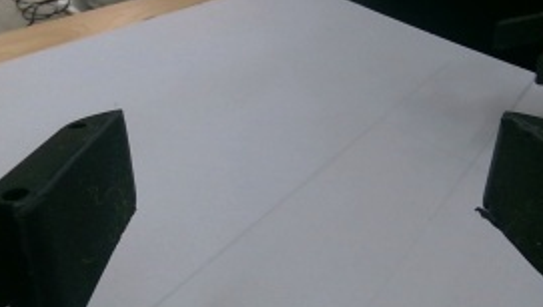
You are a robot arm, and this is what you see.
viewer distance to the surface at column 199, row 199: 309 mm
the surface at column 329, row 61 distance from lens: 505 mm
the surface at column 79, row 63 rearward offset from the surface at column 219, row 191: 114 mm
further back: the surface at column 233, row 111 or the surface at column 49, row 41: the surface at column 49, row 41
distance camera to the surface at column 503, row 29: 401 mm
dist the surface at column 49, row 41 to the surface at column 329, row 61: 319 mm
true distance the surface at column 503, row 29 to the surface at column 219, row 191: 303 mm
